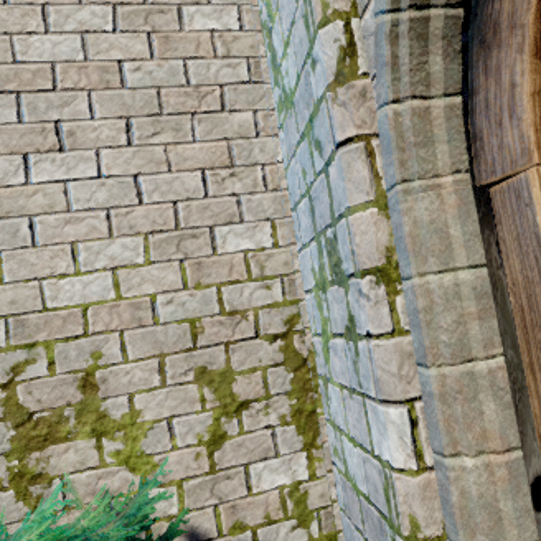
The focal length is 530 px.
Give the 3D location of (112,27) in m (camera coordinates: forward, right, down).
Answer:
(3.59, -0.98, -1.57)

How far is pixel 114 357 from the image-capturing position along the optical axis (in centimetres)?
338

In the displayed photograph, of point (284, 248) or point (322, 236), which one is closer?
point (322, 236)

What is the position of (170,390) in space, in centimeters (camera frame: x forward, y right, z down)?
(339, -58, 73)

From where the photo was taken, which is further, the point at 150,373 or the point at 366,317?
the point at 150,373

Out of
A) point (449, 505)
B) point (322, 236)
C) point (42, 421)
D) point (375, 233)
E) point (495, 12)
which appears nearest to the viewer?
point (495, 12)

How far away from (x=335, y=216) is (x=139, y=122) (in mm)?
2273

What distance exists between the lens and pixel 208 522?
3.34 metres

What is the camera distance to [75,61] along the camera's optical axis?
3542 mm

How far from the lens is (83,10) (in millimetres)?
3583

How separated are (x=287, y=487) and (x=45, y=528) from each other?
1.46m

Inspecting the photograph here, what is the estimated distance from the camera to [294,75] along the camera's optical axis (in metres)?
1.95

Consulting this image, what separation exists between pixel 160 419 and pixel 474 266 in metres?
2.74

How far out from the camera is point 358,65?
149 cm

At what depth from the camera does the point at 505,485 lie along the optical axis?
0.97 meters

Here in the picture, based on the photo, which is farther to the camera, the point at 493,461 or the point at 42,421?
the point at 42,421

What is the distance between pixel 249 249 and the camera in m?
3.54

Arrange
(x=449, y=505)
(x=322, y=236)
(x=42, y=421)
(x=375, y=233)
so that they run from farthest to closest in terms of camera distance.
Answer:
(x=42, y=421), (x=322, y=236), (x=375, y=233), (x=449, y=505)

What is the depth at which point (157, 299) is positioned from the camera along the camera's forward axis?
11.3ft

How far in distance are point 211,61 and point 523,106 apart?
3.05 metres

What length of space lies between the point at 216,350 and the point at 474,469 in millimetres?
2562

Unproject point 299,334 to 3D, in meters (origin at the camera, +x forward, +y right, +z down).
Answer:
(3.51, 0.21, 0.42)

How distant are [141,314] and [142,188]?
787 millimetres
